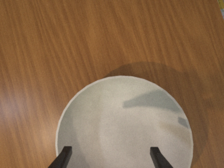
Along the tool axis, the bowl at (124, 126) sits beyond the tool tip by 83mm.
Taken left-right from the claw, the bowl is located 22mm to the right.
